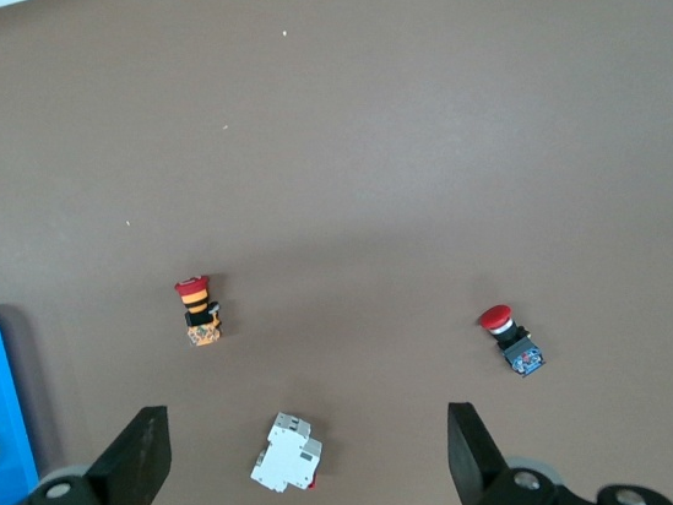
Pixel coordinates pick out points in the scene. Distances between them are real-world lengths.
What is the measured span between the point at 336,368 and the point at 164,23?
456 millimetres

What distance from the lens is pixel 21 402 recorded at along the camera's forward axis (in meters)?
0.614

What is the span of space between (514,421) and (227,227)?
0.418 metres

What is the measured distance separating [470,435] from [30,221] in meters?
0.623

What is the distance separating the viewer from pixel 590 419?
0.569 meters

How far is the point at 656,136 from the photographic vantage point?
52.4 centimetres

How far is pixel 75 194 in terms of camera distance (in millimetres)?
576

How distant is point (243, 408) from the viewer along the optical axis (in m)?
0.595

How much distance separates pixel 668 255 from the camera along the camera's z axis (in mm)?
539

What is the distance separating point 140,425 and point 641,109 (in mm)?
594

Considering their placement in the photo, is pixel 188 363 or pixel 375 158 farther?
pixel 188 363

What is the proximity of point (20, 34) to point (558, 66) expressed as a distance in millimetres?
630

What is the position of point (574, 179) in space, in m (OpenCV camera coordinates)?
(0.272, -0.084, 0.536)

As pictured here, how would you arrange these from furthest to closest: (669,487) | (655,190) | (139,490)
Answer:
(669,487)
(655,190)
(139,490)

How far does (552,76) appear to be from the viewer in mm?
524

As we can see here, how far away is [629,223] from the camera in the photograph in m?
0.538

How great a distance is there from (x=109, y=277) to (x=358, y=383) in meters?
0.332

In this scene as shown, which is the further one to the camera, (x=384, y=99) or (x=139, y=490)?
(x=384, y=99)

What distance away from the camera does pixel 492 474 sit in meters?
0.113

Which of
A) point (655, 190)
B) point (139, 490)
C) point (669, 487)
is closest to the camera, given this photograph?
point (139, 490)

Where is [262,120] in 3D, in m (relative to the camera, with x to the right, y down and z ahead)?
(-0.086, -0.154, 0.551)

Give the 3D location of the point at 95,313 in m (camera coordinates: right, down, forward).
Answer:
(-0.301, 0.076, 0.593)
